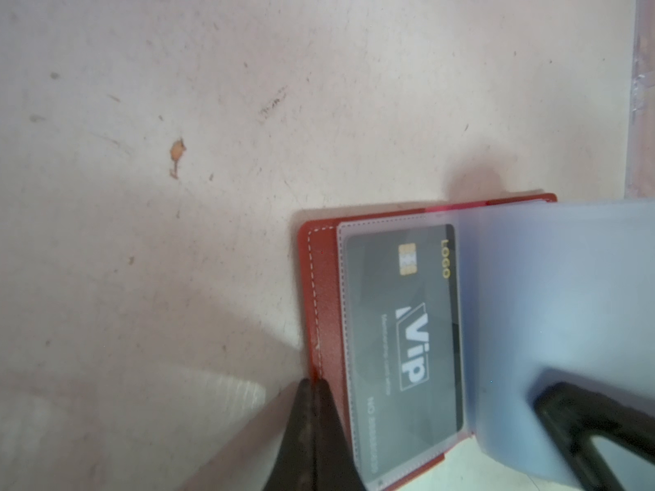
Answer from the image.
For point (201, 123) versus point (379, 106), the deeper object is point (379, 106).
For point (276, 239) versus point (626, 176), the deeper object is point (626, 176).
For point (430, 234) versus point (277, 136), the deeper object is point (430, 234).
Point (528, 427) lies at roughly 11.3 cm from the camera.
